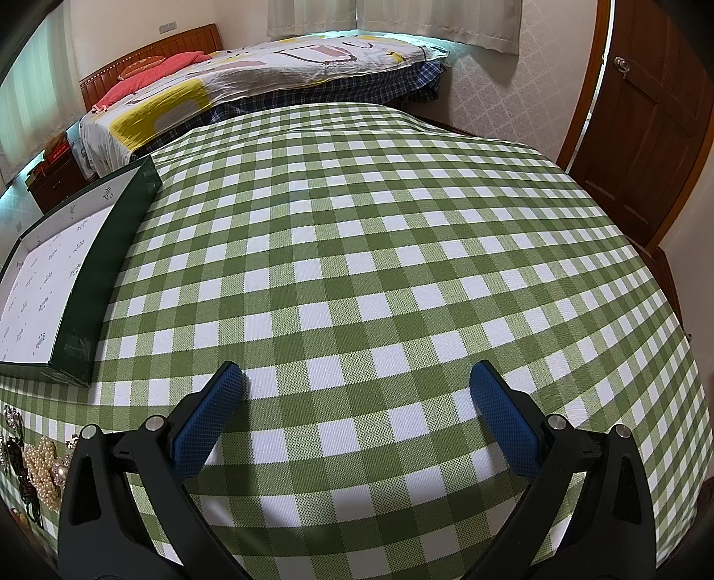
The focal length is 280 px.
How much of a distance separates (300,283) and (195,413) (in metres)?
0.088

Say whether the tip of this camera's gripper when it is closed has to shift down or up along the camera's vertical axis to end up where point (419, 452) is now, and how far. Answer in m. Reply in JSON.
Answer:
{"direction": "down", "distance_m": 0.030}

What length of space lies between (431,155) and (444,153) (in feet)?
0.052

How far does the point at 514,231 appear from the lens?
171 mm

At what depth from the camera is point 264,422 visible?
101 mm

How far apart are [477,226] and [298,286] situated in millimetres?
124

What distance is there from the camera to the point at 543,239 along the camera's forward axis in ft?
0.553

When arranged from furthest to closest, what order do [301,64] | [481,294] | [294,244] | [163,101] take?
[301,64] > [163,101] > [294,244] > [481,294]

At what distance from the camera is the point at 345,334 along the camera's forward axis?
0.126 m

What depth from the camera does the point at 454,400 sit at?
10.6 centimetres

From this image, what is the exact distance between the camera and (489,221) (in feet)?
0.577

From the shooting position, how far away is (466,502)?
0.079 metres

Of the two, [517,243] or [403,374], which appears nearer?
[403,374]

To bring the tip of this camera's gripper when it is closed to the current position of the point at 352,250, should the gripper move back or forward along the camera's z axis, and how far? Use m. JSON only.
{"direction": "forward", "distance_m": 0.028}

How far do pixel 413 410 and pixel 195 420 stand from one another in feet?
0.273

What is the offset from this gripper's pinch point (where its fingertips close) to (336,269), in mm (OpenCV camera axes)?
(-12, -46, 19)

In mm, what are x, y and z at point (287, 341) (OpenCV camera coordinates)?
(-33, 26, 124)

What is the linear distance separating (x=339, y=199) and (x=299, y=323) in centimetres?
9.9

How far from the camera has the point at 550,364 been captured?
0.113 metres

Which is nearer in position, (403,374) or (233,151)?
(403,374)

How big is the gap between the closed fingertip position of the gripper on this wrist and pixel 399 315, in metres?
0.030

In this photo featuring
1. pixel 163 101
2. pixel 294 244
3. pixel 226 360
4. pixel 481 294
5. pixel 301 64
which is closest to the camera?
pixel 226 360

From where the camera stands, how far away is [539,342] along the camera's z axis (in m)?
0.121

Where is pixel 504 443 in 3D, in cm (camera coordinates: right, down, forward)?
(4.9, 5.2, 7.0)

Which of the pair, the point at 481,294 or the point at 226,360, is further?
the point at 481,294

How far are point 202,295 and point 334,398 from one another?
0.307ft

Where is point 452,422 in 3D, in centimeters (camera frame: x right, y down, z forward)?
(4.0, 5.7, 10.1)
